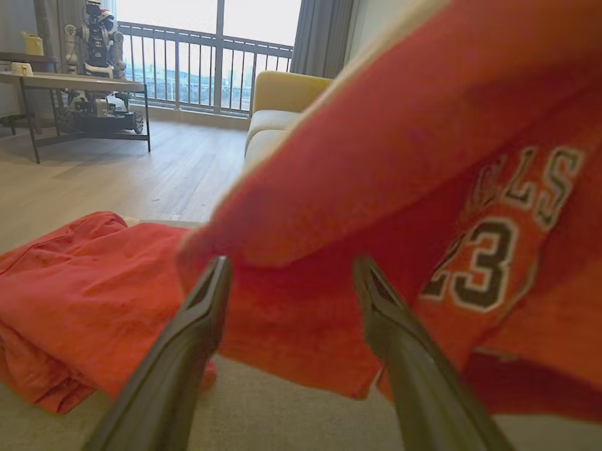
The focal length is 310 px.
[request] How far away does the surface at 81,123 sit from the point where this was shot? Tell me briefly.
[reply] From the lens, the surface at 81,123 is about 2.10 m away.
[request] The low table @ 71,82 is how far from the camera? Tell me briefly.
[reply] Relative to the camera, the low table @ 71,82 sits at a depth of 1.46 m.
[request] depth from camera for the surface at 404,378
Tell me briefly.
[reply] The range from the camera to the surface at 404,378 is 0.07 m.
